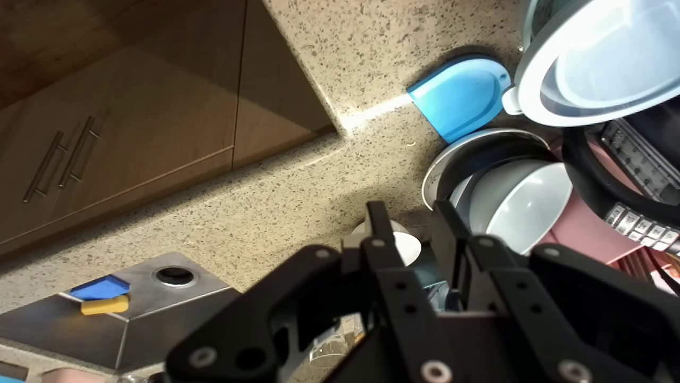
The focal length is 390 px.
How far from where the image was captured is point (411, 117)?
1.590ft

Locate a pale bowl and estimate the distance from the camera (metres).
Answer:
[531,207], 0.515 metres

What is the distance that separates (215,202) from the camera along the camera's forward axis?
56.0 cm

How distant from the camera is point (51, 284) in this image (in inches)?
26.27

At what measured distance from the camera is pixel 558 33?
276 mm

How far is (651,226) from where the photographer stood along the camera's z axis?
34.1 centimetres

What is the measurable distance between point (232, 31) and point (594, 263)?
93.1cm

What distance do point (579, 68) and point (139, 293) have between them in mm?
1087

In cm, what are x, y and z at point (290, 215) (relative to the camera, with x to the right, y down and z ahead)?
(-8.0, 3.5, 60.3)

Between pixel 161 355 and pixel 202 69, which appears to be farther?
pixel 161 355

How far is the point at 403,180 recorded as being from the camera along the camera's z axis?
0.574 m

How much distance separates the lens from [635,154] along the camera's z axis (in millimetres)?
407

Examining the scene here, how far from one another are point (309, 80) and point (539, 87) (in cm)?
23.0

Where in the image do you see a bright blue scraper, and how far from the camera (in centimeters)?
(461,98), 45.9 centimeters

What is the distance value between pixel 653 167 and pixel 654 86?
0.270 ft

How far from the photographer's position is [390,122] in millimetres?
487

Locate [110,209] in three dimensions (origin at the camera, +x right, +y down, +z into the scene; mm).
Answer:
(-387, 29, 651)

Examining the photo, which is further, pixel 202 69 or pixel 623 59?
pixel 202 69

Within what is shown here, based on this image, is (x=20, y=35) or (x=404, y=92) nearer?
(x=404, y=92)

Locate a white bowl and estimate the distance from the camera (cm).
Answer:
(408, 248), 60.4 cm
